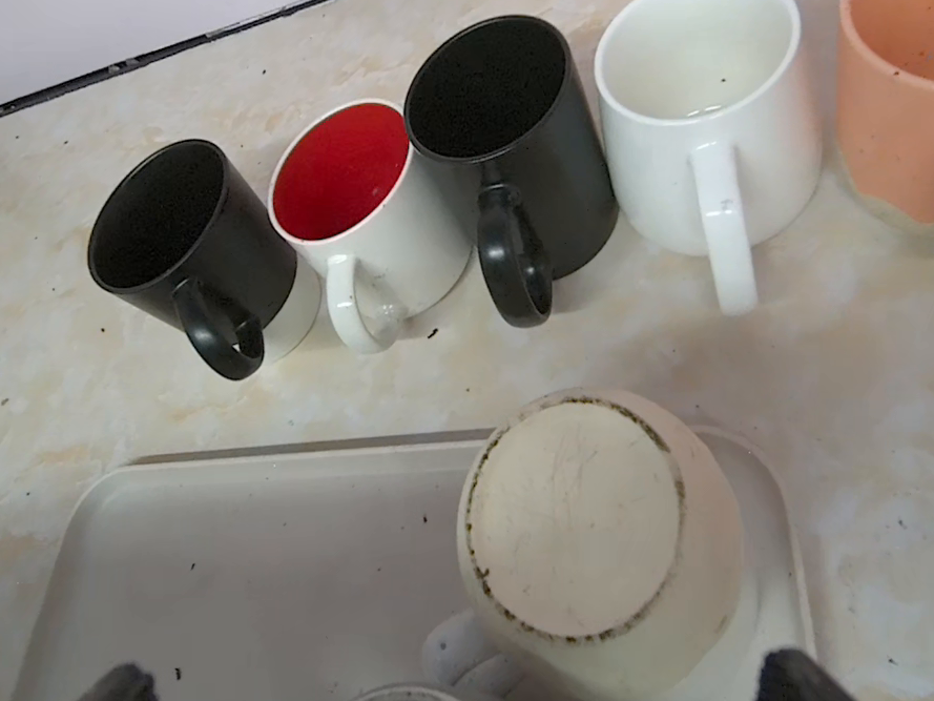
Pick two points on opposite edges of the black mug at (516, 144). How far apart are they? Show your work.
Real size ≈ 12.2 cm
Edge pixels: (459, 32), (579, 268)
Apparent size = √((579 − 459)² + (268 − 32)²) = 265 px
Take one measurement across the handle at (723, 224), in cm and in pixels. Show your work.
Real size ≈ 6.4 cm
Edge pixels: (710, 143), (739, 313)
Apparent size = √((739 − 710)² + (313 − 143)²) = 172 px
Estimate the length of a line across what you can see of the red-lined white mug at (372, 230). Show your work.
Real size ≈ 11.1 cm
Edge pixels: (311, 123), (419, 311)
Apparent size = √((419 − 311)² + (311 − 123)²) = 217 px
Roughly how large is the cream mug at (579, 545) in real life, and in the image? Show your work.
Real size ≈ 8.3 cm
Edge pixels: (457, 528), (745, 568)
Apparent size = √((745 − 457)² + (568 − 528)²) = 291 px
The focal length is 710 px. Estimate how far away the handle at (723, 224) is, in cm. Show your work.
Distance from the camera = focal length × real size / apparent size = 710 × 6.4 / 172 = 26.4 cm
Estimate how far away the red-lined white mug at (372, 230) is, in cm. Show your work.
Distance from the camera = focal length × real size / apparent size = 710 × 11.1 / 217 = 36.3 cm
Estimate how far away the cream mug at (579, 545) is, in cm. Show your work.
Distance from the camera = focal length × real size / apparent size = 710 × 8.3 / 291 = 20.3 cm
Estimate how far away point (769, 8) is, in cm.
28.9
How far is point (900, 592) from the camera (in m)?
0.25
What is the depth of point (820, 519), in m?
0.27
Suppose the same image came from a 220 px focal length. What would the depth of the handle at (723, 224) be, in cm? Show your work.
Distance from the camera = focal length × real size / apparent size = 220 × 6.4 / 172 = 8.2 cm
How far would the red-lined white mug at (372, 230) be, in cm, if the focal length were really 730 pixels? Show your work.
Distance from the camera = focal length × real size / apparent size = 730 × 11.1 / 217 = 37.3 cm
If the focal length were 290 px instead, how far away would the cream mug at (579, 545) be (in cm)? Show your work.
Distance from the camera = focal length × real size / apparent size = 290 × 8.3 / 291 = 8.3 cm
